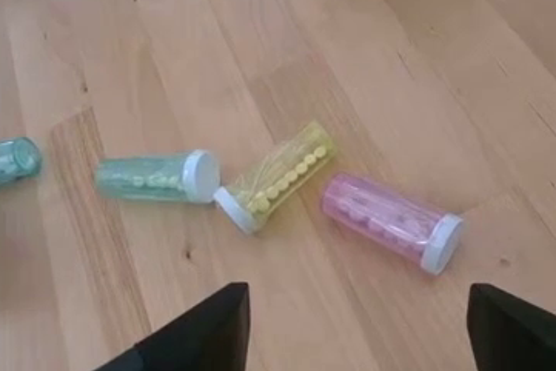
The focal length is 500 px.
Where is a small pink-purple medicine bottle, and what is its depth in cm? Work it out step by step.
Location: (411, 227)
Endpoints: (378, 242), (400, 198)
Size in the image = √((400 − 378)² + (242 − 198)²) = 49 px
Actual size ≈ 2.2 cm
Distance from the camera = focal length × actual size ÷ size in the image = 500 × 2.2 ÷ 49 = 22.4 cm
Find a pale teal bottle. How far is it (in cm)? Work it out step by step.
Location: (176, 177)
Endpoints: (96, 176), (219, 176)
Size in the image = 219 − 96 = 123 px
Actual size ≈ 6.7 cm
Distance from the camera = focal length × actual size ÷ size in the image = 500 × 6.7 ÷ 123 = 27.2 cm
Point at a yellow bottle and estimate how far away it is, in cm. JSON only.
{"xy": [262, 188], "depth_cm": 24.6}
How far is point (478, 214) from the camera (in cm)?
23.2
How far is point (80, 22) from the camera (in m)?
0.346
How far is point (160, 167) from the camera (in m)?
0.255
